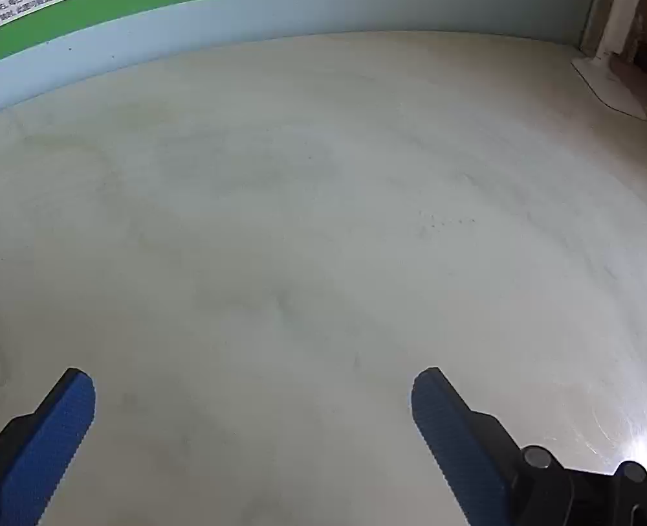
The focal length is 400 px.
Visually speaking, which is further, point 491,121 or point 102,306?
point 491,121

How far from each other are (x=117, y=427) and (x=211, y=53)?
0.47 meters

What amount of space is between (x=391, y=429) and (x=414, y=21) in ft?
1.89

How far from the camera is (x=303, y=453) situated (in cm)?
21.6

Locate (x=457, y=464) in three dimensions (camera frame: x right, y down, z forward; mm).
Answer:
(33, 46, 82)

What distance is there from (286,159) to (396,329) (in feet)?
0.60

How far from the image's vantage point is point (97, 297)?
26.5 centimetres

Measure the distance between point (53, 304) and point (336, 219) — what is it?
0.774 ft

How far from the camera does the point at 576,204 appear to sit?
1.132ft

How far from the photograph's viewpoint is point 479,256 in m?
0.30

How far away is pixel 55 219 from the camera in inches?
12.08

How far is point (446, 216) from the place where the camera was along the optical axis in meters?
0.32

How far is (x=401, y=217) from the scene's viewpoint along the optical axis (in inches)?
12.59

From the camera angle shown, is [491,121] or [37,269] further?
[491,121]

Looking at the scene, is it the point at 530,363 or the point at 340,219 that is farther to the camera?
the point at 340,219

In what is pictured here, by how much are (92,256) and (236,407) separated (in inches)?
6.90

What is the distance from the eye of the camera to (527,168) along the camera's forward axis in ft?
1.20

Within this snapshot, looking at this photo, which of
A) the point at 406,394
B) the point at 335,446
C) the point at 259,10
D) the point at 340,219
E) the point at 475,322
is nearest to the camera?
the point at 335,446

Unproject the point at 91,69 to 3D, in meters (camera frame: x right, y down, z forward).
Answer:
(-0.319, -0.284, 0.453)

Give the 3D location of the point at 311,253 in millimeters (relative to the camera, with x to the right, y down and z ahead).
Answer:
(-9, -7, 296)

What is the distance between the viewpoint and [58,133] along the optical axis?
382 mm

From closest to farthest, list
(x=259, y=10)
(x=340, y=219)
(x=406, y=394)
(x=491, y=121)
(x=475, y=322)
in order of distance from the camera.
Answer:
(x=406, y=394) < (x=475, y=322) < (x=340, y=219) < (x=491, y=121) < (x=259, y=10)

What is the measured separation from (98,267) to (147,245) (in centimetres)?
4.4
